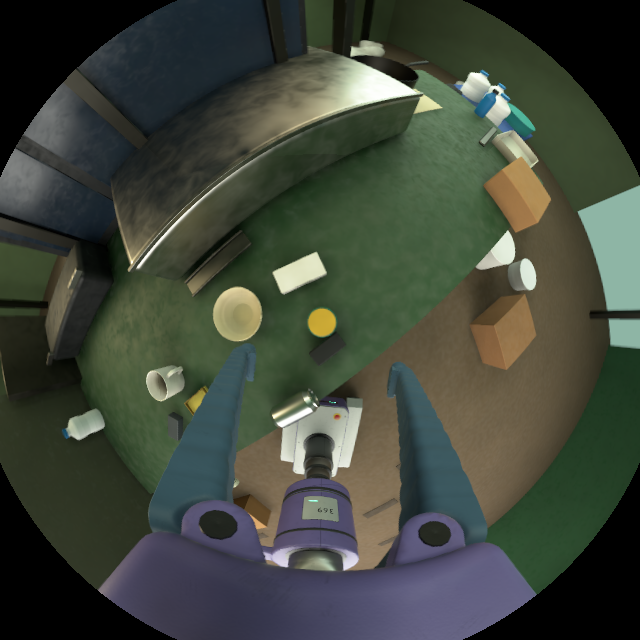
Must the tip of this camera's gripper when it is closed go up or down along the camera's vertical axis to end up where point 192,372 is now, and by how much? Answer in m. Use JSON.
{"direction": "down", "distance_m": 0.083}

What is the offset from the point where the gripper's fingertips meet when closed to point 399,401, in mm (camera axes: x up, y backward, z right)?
(-8, 108, 74)

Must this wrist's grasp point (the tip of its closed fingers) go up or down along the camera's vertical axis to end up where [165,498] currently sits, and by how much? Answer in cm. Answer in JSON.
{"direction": "up", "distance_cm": 2.3}

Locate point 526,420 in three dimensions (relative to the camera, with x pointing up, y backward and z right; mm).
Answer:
(-1145, -1373, 2353)

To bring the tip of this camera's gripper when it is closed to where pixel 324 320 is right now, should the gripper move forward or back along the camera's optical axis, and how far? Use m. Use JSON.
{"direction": "forward", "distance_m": 0.130}

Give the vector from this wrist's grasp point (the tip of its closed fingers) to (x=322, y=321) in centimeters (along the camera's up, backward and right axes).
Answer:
(6.8, -13.0, 0.2)

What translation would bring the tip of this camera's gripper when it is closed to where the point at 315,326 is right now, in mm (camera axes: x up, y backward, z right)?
(58, -130, -13)

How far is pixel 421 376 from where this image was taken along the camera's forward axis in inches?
54.66

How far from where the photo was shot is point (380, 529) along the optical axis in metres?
1.41

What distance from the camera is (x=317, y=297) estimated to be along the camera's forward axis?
524 millimetres

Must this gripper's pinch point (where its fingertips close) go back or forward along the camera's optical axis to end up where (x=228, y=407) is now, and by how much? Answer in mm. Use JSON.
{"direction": "back", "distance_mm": 191}

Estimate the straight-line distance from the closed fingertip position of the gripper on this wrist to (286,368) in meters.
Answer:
0.25

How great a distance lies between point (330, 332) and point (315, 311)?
0.170ft

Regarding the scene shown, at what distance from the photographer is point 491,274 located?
4.499ft

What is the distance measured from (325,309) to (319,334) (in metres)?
0.05

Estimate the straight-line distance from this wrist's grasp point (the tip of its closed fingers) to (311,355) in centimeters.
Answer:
20.3

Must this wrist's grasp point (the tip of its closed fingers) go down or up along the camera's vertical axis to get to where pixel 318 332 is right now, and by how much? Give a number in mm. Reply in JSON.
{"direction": "up", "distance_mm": 46}

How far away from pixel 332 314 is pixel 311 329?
52mm

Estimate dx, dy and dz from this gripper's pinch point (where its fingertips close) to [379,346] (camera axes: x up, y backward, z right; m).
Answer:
(0.004, -0.229, 0.149)

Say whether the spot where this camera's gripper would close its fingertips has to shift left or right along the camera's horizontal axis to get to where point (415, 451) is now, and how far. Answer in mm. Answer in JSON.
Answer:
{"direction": "right", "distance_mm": 43}
